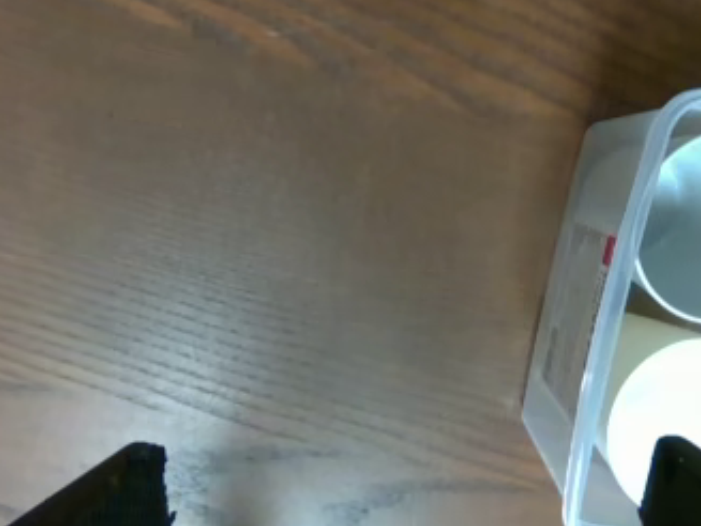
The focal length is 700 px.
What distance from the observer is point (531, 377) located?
14.00 inches

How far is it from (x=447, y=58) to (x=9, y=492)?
301 mm

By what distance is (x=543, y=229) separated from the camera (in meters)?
0.347

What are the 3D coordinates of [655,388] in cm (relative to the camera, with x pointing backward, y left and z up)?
(-27.0, -12.1, -5.0)

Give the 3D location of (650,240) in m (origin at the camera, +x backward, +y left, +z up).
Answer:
(-0.346, -0.154, 0.011)

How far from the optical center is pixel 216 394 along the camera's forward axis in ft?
1.155

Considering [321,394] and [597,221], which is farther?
[321,394]

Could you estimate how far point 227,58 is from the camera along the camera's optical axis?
0.321m

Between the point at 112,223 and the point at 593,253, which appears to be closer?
the point at 593,253

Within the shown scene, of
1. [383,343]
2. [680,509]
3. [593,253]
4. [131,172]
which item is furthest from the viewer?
[383,343]

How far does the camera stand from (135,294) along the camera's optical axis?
34.0 centimetres

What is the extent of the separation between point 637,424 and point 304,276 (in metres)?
0.164

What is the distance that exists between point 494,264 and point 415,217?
0.047 meters

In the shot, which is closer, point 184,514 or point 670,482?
point 670,482

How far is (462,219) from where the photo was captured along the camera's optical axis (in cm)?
34.3

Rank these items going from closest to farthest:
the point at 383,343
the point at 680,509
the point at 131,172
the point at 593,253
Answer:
the point at 680,509, the point at 593,253, the point at 131,172, the point at 383,343

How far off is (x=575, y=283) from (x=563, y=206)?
0.189 ft

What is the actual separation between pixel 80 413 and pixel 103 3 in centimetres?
19.5

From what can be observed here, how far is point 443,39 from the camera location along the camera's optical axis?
1.068ft

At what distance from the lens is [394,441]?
0.363 metres

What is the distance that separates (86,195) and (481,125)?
190mm

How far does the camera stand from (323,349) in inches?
13.83

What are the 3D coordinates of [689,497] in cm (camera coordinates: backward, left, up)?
(-8.1, -4.0, -2.8)
